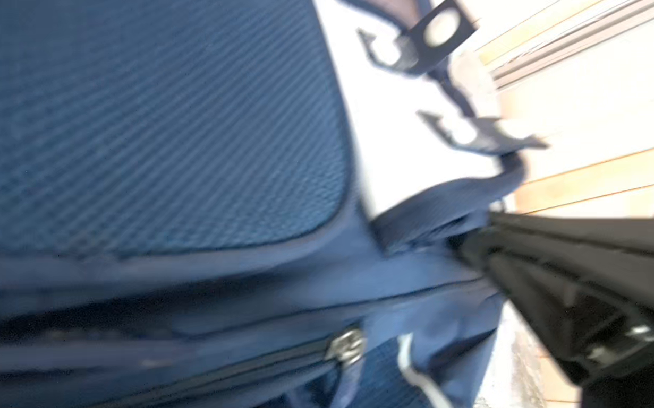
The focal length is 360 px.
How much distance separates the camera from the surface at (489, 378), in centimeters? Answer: 38.3
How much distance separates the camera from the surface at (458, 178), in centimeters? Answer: 12.1
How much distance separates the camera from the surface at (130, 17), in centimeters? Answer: 8.1
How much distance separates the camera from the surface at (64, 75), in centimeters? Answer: 6.8
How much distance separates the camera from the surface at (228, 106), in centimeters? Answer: 8.8
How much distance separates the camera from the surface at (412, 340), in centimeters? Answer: 15.9
